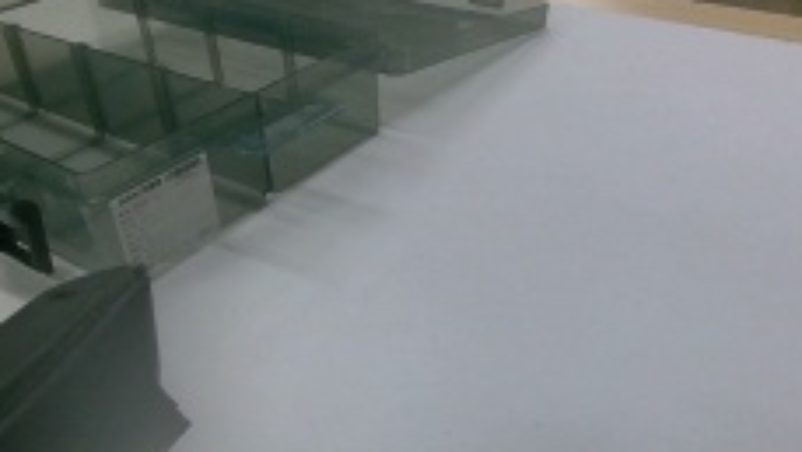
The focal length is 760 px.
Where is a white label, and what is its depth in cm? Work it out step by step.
Location: (166, 218)
Endpoints: (123, 241), (211, 197)
Apparent size = sqrt((211 - 123)^2 + (241 - 197)^2) = 98 px
True size: about 3.1 cm
Depth = focal length * true size / apparent size = 760 * 3.1 / 98 = 24.0 cm
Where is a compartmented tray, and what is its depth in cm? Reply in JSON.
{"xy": [110, 106], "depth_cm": 29.9}
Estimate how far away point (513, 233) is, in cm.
24.7
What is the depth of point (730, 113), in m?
0.31
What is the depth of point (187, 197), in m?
0.23
